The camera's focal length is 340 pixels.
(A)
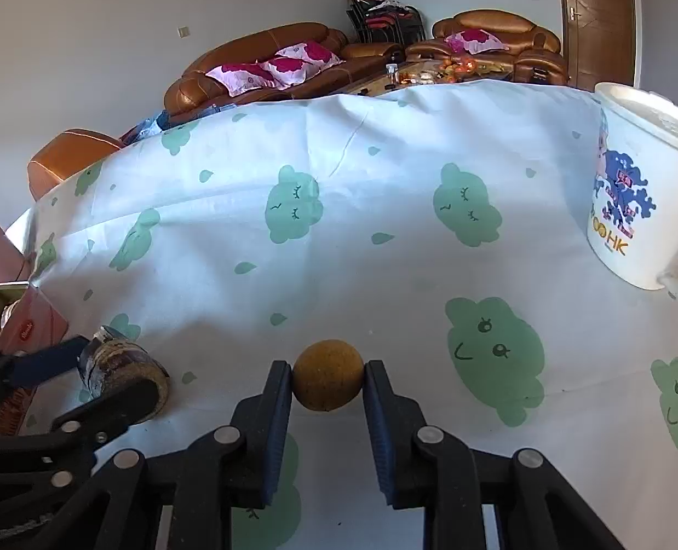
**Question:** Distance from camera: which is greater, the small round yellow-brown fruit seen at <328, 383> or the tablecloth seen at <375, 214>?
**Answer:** the tablecloth

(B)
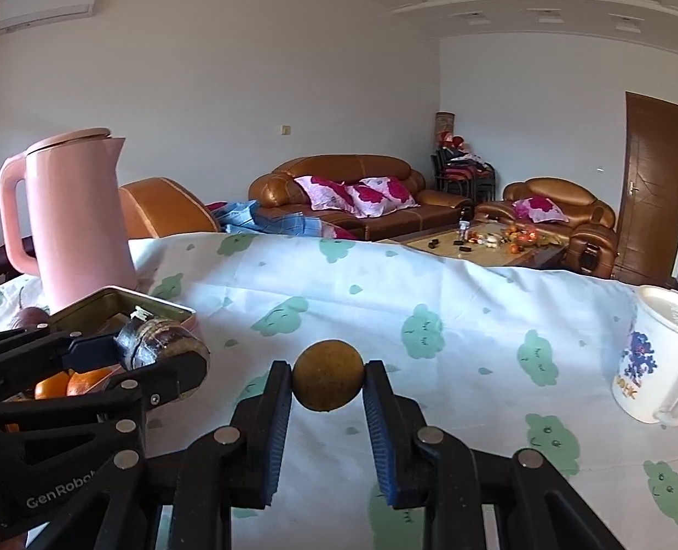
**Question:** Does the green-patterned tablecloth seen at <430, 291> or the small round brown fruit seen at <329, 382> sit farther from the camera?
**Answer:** the green-patterned tablecloth

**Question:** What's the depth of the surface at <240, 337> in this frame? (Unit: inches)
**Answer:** 12.5 inches

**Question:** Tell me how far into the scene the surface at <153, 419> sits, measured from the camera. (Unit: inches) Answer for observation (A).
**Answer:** 5.4 inches

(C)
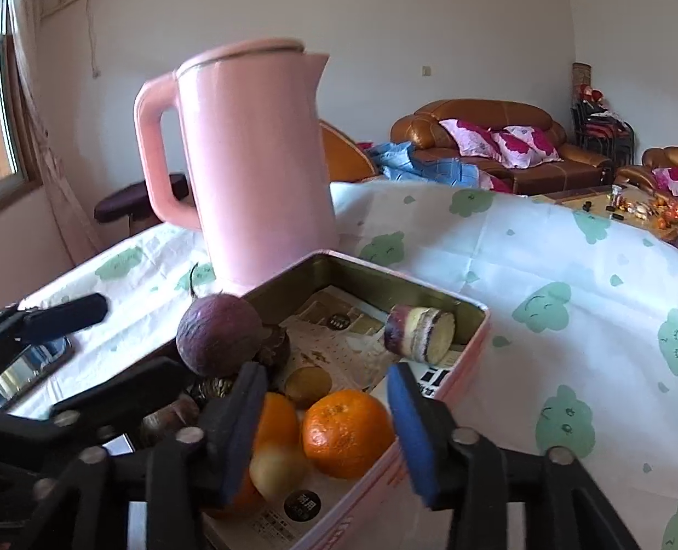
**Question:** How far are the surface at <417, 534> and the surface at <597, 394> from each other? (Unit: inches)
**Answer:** 6.1 inches

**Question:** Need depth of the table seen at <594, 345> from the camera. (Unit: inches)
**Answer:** 8.1 inches

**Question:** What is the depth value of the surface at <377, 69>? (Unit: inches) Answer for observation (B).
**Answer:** 129.1 inches

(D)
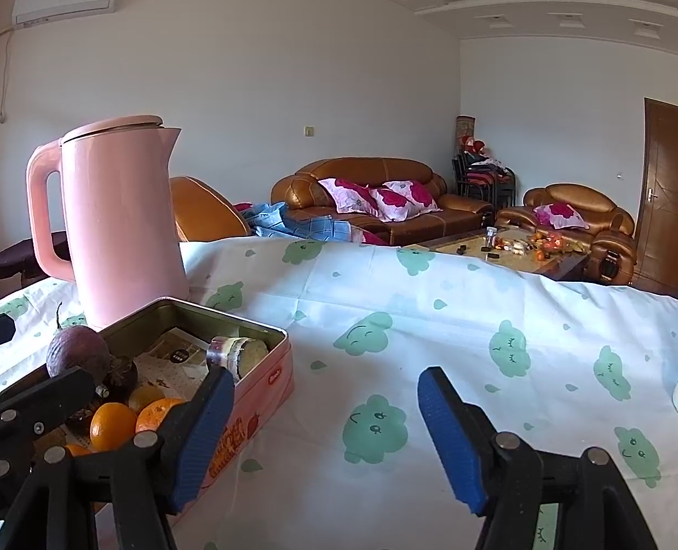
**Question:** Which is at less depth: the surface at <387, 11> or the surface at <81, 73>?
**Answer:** the surface at <81, 73>

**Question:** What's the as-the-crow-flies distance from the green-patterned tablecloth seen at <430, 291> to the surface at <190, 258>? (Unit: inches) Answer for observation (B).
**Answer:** 12.1 inches

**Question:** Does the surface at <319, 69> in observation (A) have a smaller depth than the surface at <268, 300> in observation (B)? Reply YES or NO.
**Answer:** NO

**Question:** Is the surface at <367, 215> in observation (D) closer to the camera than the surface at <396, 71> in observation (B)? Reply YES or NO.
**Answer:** YES

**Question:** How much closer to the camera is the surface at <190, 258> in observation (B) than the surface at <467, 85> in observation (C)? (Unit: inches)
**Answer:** 83.9 inches

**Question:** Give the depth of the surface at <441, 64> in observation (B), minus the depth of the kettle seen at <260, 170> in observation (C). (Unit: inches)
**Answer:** 143.6 inches

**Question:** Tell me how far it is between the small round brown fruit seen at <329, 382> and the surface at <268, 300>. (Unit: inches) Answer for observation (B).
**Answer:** 10.6 inches

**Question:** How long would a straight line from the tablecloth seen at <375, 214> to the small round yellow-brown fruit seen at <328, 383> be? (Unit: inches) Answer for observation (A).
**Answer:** 5.5 inches

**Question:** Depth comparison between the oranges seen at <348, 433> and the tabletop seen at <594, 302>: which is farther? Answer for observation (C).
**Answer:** the tabletop

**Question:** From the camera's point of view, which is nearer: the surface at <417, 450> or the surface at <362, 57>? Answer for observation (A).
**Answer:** the surface at <417, 450>

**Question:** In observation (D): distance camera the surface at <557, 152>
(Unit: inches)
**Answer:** 127.0 inches

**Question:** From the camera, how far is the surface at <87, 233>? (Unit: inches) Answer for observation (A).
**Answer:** 10.8 inches

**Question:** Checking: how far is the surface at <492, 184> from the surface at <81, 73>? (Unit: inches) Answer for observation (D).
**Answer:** 159.9 inches

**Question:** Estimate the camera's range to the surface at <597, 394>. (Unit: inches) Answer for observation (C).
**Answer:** 6.7 inches

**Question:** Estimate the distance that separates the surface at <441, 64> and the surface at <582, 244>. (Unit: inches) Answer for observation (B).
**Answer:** 124.0 inches

